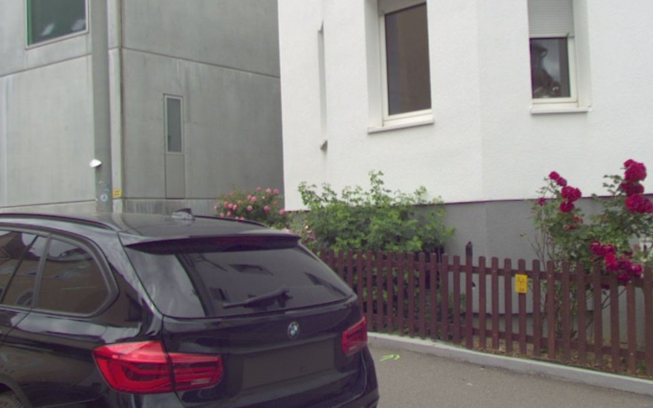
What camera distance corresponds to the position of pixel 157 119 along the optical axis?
13.5 meters

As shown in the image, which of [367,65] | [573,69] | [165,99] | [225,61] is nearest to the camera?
[573,69]

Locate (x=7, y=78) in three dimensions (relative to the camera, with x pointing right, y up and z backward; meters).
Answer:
(-7.16, 2.75, -14.72)

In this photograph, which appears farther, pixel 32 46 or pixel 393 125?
pixel 32 46

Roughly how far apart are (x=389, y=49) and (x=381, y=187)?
165 centimetres

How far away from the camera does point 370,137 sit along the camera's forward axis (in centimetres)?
770

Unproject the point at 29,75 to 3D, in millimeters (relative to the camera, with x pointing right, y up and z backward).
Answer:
(-6500, 2740, -14330)

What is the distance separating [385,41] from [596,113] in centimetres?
255

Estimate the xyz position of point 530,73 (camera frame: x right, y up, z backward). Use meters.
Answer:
(2.06, 1.28, -6.74)

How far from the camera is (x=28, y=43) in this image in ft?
47.4

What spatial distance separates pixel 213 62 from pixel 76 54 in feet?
9.37

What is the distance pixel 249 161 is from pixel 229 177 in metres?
0.73

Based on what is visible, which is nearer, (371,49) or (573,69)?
(573,69)

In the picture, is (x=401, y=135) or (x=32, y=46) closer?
(x=401, y=135)

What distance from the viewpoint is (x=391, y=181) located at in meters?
7.50

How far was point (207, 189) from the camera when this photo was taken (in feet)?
47.3

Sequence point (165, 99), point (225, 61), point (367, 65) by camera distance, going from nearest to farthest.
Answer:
point (367, 65) → point (165, 99) → point (225, 61)

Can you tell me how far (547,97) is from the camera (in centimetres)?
708

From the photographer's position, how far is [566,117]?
22.2 feet

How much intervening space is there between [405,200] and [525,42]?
6.65 ft

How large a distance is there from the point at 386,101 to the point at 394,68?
1.35 feet

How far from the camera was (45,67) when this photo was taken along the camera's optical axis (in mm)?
14084

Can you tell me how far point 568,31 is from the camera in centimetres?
711
